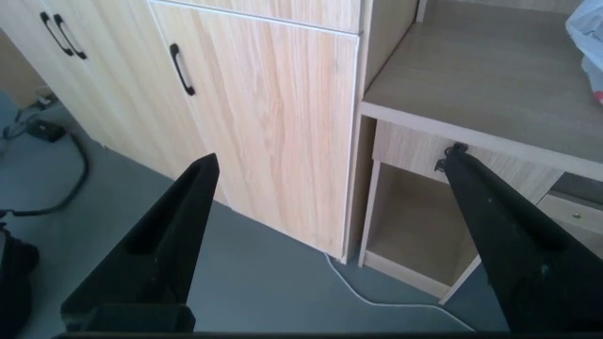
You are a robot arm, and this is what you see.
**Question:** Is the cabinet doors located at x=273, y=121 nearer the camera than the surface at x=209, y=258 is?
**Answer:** yes

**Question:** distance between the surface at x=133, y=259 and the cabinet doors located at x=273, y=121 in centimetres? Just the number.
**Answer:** 57.9

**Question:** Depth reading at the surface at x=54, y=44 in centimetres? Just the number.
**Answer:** 85.1

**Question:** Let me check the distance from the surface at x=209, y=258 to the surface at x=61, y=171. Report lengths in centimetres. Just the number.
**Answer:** 82.2

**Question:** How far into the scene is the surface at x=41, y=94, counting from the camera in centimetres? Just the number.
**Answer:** 149.4

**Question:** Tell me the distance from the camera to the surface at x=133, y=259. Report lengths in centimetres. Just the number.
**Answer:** 8.0

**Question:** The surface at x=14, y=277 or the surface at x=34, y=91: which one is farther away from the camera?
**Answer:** surface at x=34, y=91

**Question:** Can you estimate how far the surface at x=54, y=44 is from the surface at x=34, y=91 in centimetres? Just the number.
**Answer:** 85.3

